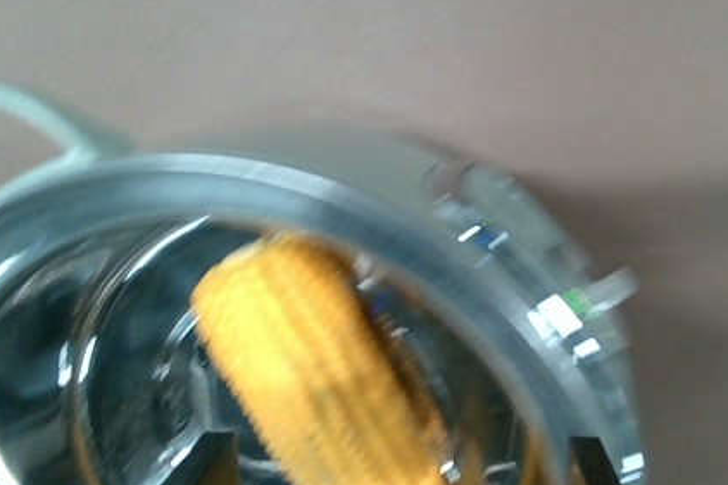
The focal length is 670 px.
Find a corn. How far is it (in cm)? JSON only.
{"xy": [335, 432], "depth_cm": 22.2}
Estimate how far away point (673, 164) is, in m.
0.290
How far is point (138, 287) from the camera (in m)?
0.255
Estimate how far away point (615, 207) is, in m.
0.295
